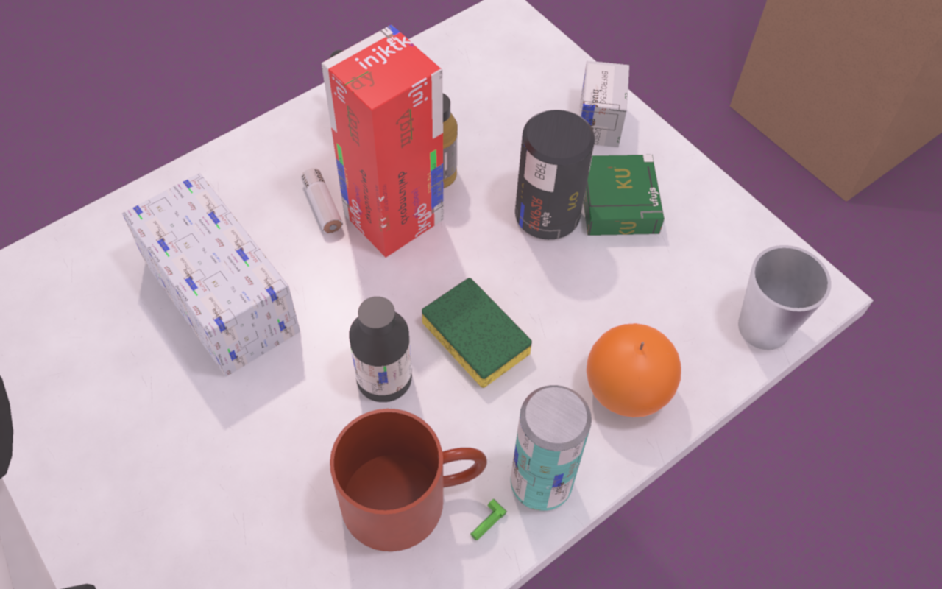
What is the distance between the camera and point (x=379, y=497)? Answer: 80.7 cm
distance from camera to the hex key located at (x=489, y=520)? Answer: 79.5 cm
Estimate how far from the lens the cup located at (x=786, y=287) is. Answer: 88.8 cm
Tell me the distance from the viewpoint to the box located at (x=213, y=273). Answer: 83.2 cm
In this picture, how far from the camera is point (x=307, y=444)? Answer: 83.5 cm
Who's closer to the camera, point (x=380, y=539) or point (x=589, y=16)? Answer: point (x=380, y=539)
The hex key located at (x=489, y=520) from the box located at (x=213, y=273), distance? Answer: 31.4 cm
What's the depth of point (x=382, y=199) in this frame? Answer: 86.6 cm
